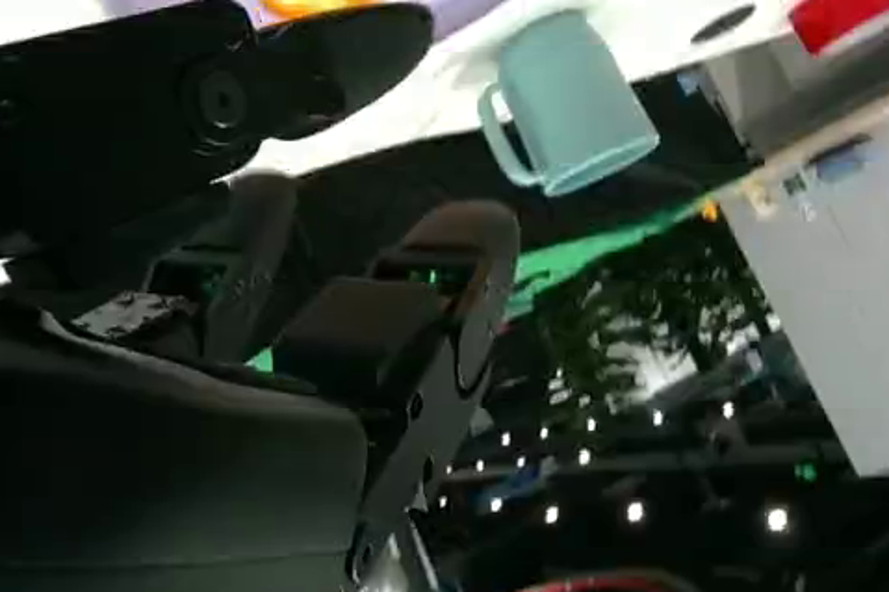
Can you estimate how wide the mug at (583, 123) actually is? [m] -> About 0.095 m, judging by the image.
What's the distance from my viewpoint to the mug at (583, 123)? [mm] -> Around 433 mm.
